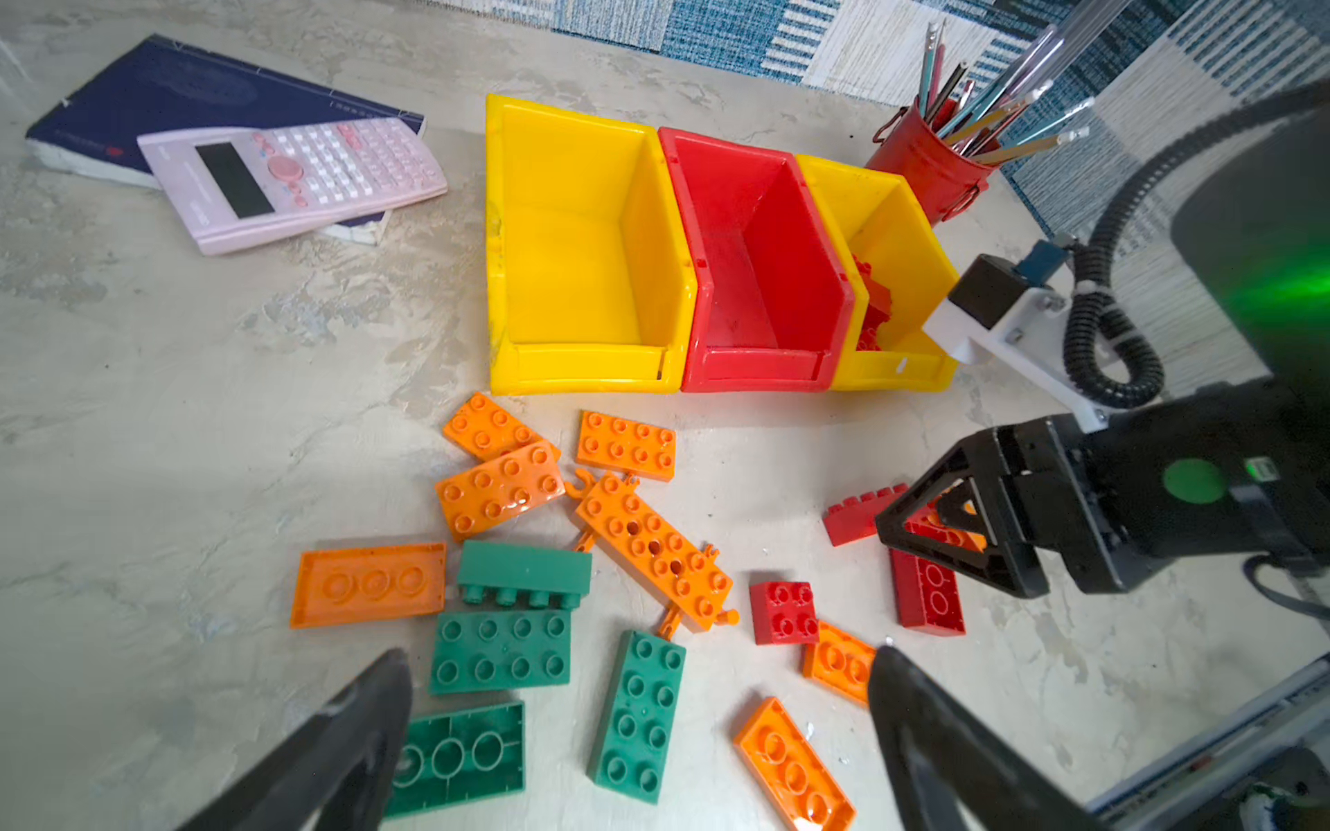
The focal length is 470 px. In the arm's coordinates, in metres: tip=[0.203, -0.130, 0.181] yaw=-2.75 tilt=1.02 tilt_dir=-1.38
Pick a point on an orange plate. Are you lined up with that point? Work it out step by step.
Orange plate: pixel (357, 584)
Spot straight below the gripper: (537, 681)
Error right in the picture ≈ -0.087 m
Error up in the picture ≈ 0.038 m
Picture right, in the arm's axes = (cos(yaw), sin(yaw)) = (cos(-2.75), sin(-2.75)) = (-0.924, -0.382)
Picture up, in the arm's axes = (-sin(yaw), cos(yaw)) = (0.382, -0.924)
Move = error right × picture right + error up × picture up = -0.087 × (-0.924, -0.382) + 0.038 × (0.382, -0.924) = (0.095, -0.002) m
Target = tip + move = (0.203, -0.130) + (0.095, -0.002) = (0.298, -0.132) m
Length of the move = √(0.095² + (-0.002)²) = 0.095 m
Lined up (within 0.02 m)? 0.095 ≥ 0.02, so no
